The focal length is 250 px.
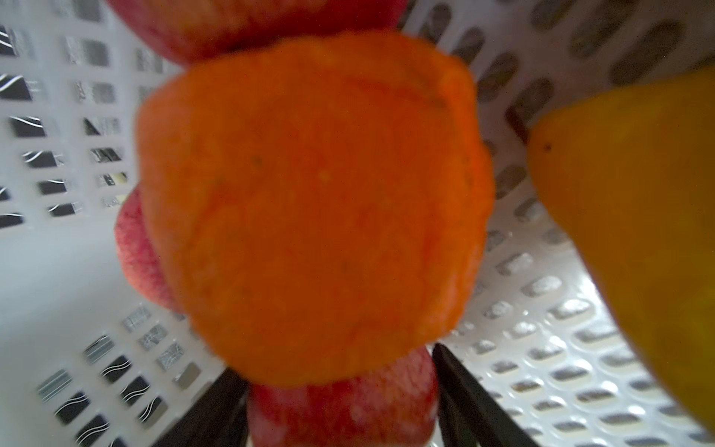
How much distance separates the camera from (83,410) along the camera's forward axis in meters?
0.087

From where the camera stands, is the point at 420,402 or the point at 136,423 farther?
the point at 136,423

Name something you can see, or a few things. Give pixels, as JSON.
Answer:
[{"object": "orange", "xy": [310, 209]}, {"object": "red apple", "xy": [339, 414]}]

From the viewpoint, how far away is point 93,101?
0.071m

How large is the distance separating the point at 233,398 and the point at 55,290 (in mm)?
82

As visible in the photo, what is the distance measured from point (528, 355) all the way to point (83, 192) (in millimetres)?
163

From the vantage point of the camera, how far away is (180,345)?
0.340ft

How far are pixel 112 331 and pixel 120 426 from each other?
32 millimetres

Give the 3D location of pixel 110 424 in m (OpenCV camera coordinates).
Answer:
(-0.082, 0.068, 0.087)

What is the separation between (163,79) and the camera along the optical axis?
0.077 meters

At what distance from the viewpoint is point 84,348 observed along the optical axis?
9.3cm

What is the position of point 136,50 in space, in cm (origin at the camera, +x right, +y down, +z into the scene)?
(-5.8, -4.3, 6.9)

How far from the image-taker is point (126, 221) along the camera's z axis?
77mm

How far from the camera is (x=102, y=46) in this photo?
6.4cm

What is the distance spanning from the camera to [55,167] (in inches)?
3.01

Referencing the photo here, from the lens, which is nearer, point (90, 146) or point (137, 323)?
point (90, 146)

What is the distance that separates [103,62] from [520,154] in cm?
11.2

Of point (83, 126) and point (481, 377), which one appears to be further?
point (481, 377)
